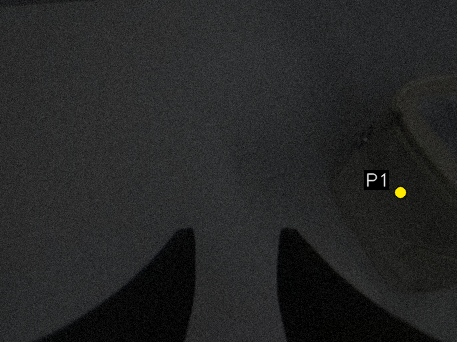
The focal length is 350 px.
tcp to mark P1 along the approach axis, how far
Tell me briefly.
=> About 14.2 centimeters, forward only.
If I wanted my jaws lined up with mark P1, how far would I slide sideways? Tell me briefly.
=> Roughly 12.6 centimeters right for mark P1.
